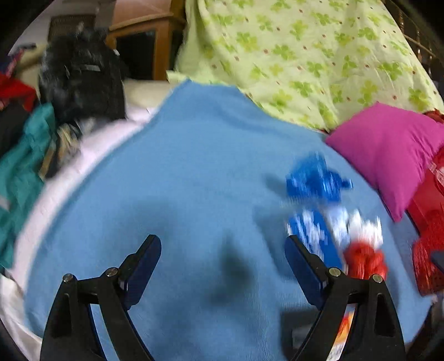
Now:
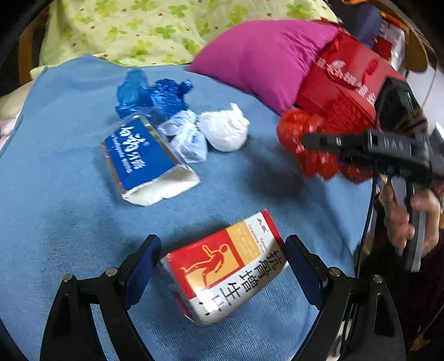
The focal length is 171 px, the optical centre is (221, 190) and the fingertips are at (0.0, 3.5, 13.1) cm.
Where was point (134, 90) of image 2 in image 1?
[306, 171]
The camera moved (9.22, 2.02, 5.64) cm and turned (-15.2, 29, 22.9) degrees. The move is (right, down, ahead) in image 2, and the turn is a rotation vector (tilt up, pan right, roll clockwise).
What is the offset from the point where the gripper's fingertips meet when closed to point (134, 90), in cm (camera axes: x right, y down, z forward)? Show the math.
In image 1: (306, 171)
Lens distortion: too large to triangulate
Estimated depth ≈ 16.5 cm
Right of the camera ≈ -10.8 cm
Down from the camera ≈ -12.4 cm
From the fingertips = (right, down, depth) - fingertips = (-10.8, -12.4, 16.5) - (0.0, 3.5, 13.1) = (-10.8, -15.9, 3.4) cm
Would the fingertips close on that exact spot? no
